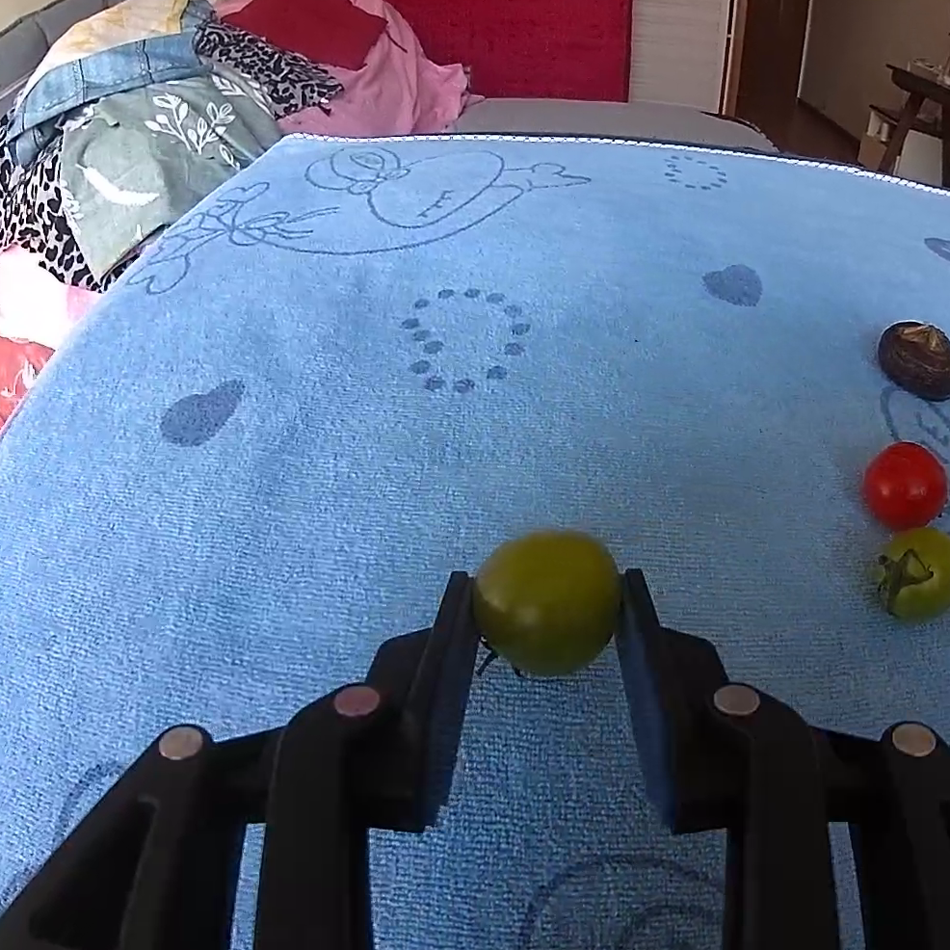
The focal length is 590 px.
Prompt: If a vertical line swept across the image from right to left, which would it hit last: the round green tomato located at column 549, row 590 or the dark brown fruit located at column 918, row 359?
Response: The round green tomato

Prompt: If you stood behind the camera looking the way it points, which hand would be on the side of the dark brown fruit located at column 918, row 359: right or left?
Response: Right

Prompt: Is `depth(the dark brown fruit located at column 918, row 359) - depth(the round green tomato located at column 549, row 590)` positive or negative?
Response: Positive

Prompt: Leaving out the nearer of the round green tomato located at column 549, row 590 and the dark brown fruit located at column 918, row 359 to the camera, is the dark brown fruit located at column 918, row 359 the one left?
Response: Yes

